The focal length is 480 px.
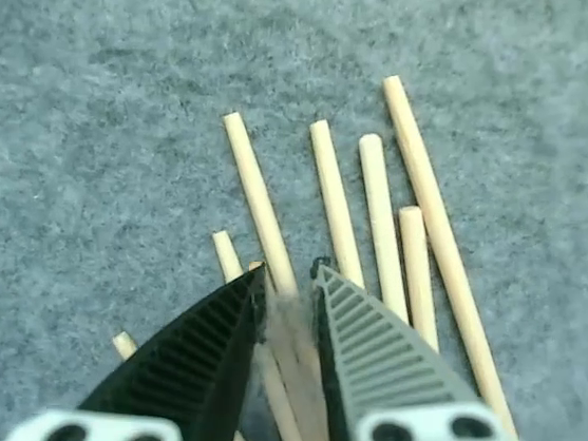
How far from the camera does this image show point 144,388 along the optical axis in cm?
8.8

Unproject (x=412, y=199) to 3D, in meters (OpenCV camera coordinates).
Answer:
(0.030, -0.005, 0.123)

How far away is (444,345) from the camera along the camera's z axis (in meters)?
0.131

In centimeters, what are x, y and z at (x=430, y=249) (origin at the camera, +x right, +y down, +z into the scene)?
(3.6, 0.8, 12.6)

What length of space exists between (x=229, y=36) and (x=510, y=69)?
0.225 feet

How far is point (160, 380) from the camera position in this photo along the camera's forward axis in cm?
9.1

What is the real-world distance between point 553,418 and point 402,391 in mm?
77

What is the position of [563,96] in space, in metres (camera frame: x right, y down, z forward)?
(0.066, -0.030, 0.118)

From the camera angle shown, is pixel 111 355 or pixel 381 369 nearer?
pixel 381 369

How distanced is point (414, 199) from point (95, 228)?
84 millimetres

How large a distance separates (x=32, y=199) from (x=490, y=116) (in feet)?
0.390

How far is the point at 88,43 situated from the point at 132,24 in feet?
0.039

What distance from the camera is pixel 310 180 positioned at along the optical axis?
12.2cm

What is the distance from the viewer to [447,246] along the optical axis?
122 mm

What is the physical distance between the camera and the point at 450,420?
78mm

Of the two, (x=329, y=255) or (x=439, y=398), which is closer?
(x=439, y=398)

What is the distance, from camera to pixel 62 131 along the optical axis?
12.0 centimetres

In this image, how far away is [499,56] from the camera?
11.6 centimetres

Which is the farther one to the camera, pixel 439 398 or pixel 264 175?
pixel 264 175

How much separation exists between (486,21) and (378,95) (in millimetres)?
30

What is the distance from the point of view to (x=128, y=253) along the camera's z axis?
12.6cm
